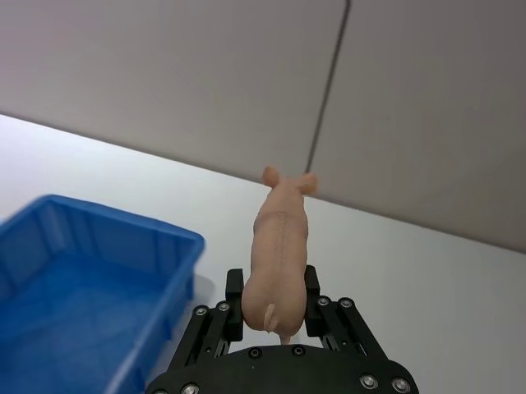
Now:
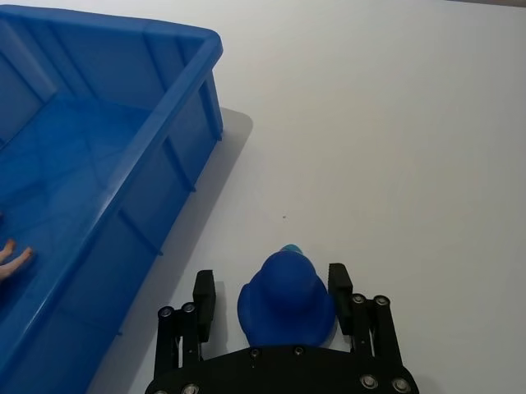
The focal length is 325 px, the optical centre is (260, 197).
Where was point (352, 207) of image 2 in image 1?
hidden
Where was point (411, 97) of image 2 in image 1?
[321, 276]
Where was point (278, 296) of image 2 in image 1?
out of view
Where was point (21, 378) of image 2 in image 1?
out of view
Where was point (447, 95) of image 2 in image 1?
[343, 277]
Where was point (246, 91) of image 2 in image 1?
[210, 261]
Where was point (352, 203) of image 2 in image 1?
hidden
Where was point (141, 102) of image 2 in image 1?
[134, 265]
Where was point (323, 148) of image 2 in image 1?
hidden
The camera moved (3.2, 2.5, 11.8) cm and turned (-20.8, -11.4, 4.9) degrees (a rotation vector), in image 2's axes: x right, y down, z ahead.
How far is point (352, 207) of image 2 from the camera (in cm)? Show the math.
Match in image 1: hidden, so can't triangulate
Depth by eye ≈ 20.6 cm
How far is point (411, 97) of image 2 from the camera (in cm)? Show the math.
Match in image 1: (321, 276)
Lens distortion: small
Corrected for the turn = (321, 276) rotated by (20.8, 11.4, -4.9) degrees = (392, 149)
Parallax in y = 149 − 97 = 52 px
Pixels from centre = 149 − 197 = -48 px
Depth = (focal length × move down − pixels from centre × move ahead) / parallax = (325 × 2.5 − (-48) × 11.8) / 52 = (812.5 − (-566.4)) / 52 = 1378.9 / 52 = 26.5 cm
